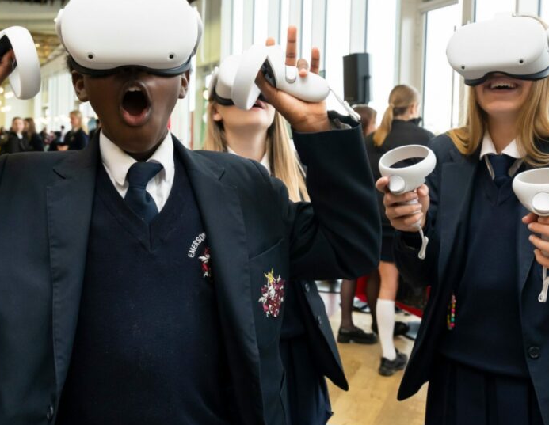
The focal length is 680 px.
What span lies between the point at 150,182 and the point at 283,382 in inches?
16.4

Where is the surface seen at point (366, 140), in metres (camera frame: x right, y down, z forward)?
(0.55, -0.44, 4.14)

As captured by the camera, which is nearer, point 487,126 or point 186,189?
point 186,189

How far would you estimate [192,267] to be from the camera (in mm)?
1037

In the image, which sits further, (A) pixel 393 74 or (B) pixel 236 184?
(A) pixel 393 74

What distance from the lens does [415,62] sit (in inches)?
268

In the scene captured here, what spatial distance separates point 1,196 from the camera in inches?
39.5

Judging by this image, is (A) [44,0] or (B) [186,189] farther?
(A) [44,0]

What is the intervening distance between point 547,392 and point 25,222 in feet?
3.32

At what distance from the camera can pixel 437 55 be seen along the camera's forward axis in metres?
6.61

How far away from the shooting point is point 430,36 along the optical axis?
663cm

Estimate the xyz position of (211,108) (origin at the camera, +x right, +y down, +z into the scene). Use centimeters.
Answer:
(-18, -30, 195)

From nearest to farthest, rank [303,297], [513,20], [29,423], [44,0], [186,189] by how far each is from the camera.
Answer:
[29,423] < [186,189] < [513,20] < [303,297] < [44,0]

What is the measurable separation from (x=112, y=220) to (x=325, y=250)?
0.39 meters

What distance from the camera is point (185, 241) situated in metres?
1.04

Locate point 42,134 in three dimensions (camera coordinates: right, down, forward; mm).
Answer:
(-4391, -1469, 12656)

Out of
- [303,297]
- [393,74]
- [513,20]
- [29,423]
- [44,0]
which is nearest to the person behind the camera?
[29,423]

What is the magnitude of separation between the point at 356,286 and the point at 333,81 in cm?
400

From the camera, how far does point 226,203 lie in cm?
109

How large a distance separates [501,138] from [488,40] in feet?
0.78

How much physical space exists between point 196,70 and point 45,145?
11.8 feet

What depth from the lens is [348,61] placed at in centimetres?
641

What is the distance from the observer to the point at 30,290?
0.95 meters
